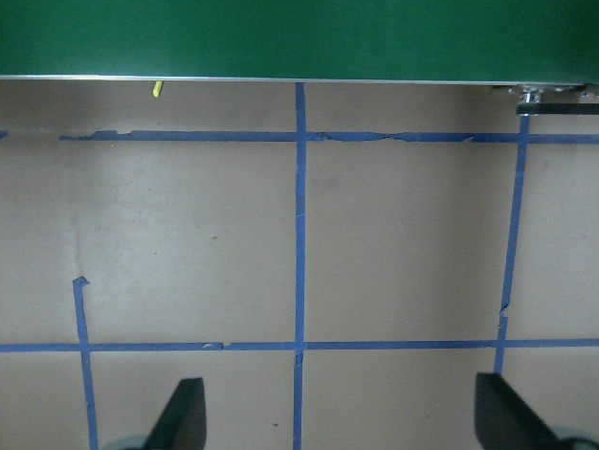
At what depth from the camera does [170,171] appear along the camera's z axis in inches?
18.52

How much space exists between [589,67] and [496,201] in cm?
15.5

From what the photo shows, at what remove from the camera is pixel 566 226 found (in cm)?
49.4

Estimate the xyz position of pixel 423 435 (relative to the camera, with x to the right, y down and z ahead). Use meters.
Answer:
(0.153, 0.260, 0.545)

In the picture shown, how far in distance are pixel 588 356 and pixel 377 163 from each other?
0.353 m

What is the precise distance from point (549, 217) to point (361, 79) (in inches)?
10.94

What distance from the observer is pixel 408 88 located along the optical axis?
458 millimetres

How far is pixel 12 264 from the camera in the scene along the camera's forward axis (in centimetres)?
48.7

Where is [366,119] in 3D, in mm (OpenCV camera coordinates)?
(70, -111, 464)

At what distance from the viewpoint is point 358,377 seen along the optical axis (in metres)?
0.527

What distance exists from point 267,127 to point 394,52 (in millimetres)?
150

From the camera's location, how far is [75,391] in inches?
20.53

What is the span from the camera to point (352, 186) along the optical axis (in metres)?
0.478

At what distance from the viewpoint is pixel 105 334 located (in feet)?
1.665

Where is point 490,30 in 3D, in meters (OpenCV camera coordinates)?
(0.167, -0.171, 0.384)

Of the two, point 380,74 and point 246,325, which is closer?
point 380,74

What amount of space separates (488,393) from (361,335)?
390 millimetres

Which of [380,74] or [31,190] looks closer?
[380,74]

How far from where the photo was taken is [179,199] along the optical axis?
18.77 inches

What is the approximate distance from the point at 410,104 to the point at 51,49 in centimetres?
33.6
